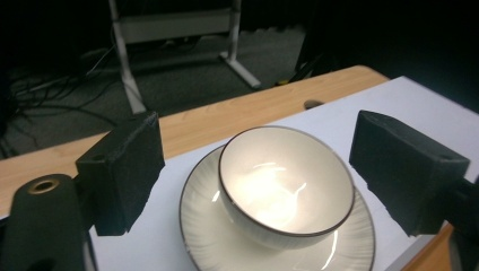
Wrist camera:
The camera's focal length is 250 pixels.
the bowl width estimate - 11.2 cm.
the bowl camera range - 25.6 cm.
